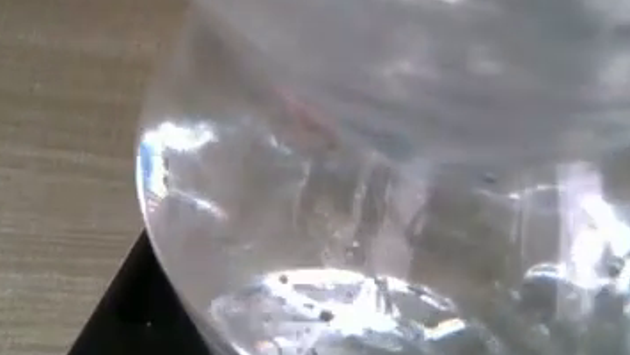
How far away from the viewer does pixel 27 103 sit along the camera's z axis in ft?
0.719

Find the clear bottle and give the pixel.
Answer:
(432,249)

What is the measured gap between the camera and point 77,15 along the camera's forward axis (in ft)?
0.791

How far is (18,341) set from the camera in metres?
0.182

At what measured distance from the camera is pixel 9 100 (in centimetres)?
21.8

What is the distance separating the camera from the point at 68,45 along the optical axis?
234 millimetres

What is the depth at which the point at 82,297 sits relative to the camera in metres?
0.192

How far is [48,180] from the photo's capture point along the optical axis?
0.208 metres

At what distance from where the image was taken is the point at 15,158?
0.209 m

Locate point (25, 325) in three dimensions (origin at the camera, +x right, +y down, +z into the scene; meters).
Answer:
(-0.091, 0.047, 0.185)

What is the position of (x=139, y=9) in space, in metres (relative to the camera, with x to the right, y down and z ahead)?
(-0.074, -0.071, 0.248)
